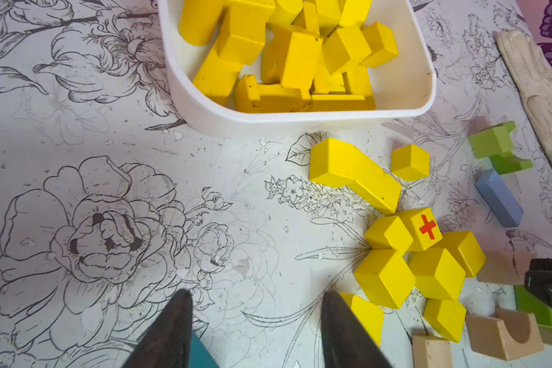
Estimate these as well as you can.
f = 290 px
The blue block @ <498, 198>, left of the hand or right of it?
right
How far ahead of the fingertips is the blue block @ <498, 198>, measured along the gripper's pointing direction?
~8.2 in
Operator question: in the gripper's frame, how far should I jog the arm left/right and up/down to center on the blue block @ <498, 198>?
right: 10.9 in, down: 4.6 in
